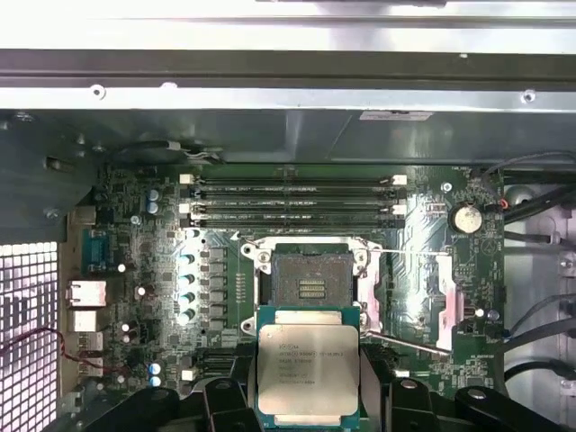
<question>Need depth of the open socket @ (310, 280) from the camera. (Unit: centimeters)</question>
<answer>About 25.9 centimeters.</answer>
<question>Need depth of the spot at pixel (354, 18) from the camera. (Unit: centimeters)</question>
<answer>About 28.3 centimeters.</answer>
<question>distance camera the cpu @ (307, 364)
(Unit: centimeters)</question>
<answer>About 14.6 centimeters.</answer>
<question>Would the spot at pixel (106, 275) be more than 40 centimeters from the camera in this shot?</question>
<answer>No.</answer>
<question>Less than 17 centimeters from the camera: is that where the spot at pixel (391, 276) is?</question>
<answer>No.</answer>
